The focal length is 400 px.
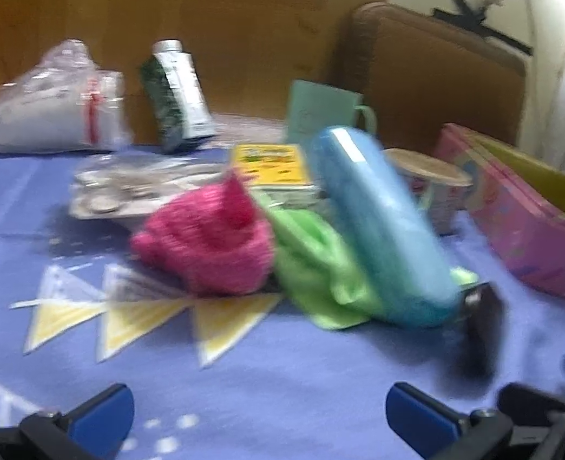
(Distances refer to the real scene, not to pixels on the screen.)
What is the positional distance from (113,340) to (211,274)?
0.187 ft

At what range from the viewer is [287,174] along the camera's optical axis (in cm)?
25.7

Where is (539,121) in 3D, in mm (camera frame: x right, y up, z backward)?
(502, 234, -662)

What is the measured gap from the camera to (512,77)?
22.06 inches

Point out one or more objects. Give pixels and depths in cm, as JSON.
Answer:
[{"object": "green cloth", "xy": [315, 267], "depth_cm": 22.1}, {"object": "fluffy pink sock", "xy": [209, 241], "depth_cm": 19.1}, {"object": "light blue case", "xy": [380, 225], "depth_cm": 22.3}, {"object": "black pouch", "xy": [480, 325], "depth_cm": 18.3}]

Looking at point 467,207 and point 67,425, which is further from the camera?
point 467,207

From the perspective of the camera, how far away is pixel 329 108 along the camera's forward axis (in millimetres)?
442

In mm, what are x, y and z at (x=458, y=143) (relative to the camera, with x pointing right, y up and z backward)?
(218, 113, -465)

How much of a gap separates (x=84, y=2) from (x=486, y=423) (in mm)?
538

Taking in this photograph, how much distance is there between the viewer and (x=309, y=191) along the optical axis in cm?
24.4

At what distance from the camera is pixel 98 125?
374mm

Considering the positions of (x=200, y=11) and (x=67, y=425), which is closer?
(x=67, y=425)

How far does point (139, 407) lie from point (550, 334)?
0.275 meters

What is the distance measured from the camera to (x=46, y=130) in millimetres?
358

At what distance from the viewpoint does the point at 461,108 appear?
0.560 m

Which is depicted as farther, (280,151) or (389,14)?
(389,14)

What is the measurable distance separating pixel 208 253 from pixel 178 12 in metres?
0.386

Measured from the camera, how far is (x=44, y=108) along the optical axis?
352 millimetres
